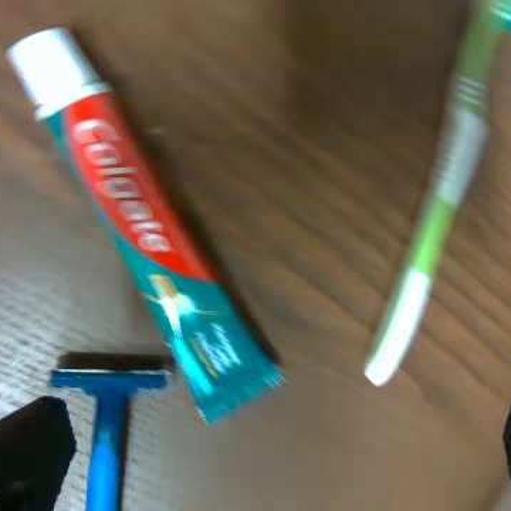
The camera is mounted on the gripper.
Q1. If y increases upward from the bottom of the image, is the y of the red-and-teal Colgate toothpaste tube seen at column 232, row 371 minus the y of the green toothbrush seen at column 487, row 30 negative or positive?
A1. negative

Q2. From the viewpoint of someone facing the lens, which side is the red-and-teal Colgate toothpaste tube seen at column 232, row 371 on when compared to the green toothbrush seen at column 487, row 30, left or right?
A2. right

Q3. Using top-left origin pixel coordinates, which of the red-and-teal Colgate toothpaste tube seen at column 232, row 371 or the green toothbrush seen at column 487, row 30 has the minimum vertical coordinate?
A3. the green toothbrush

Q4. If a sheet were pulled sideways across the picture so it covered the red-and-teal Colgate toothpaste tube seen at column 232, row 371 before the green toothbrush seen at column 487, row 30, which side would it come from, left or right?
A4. left

